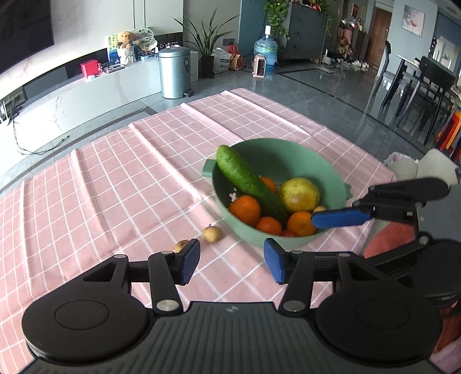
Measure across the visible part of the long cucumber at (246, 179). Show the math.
Real size ≈ 14.3 cm
Endpoints: (216, 151), (288, 219)
Apparent size = √((288 - 216)² + (219 - 151)²) = 99 px
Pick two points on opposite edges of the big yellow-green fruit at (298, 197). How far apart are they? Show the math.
Real size ≈ 5.2 cm
Endpoints: (297, 177), (300, 211)
Apparent size = √((300 - 297)² + (211 - 177)²) = 34 px
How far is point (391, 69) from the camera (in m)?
2.140
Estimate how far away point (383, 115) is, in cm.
182.1
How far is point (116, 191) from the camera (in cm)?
35.7
